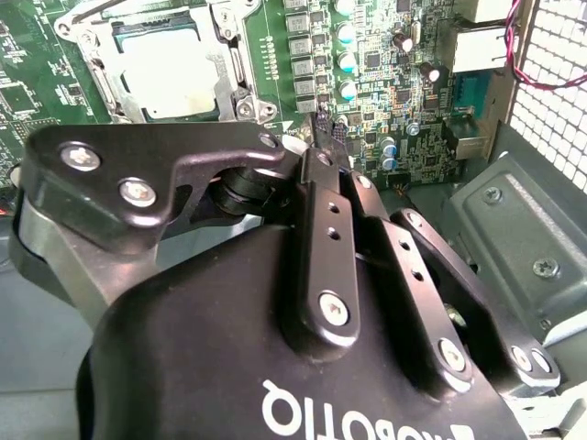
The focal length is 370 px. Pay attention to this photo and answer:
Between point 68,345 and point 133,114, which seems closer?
point 68,345

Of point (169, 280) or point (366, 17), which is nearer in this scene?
point (169, 280)

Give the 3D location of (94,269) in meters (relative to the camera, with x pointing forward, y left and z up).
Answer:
(0.069, 0.038, -0.010)

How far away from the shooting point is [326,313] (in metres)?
0.068

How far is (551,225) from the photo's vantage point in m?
0.136

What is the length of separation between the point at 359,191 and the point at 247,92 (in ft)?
0.329

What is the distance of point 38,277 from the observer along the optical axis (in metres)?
0.083

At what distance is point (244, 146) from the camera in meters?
0.110

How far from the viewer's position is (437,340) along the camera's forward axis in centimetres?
7.6

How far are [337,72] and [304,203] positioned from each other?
0.120 metres

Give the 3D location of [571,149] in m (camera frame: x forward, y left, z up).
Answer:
(0.133, -0.104, 0.026)

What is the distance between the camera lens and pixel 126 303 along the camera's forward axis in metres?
0.060

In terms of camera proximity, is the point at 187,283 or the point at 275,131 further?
the point at 275,131

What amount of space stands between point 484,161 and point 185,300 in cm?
18.8

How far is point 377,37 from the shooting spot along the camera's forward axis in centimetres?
18.2

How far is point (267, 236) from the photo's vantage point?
0.090m

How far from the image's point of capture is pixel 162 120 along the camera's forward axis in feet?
0.663

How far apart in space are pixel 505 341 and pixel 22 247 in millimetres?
118

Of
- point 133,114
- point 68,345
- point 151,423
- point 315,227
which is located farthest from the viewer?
point 133,114

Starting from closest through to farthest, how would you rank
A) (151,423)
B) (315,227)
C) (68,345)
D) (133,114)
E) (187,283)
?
(151,423) < (187,283) < (315,227) < (68,345) < (133,114)

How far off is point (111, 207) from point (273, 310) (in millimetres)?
37

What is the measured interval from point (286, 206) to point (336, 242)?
3.6cm

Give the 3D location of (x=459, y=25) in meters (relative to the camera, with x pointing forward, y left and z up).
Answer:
(0.164, -0.077, 0.089)
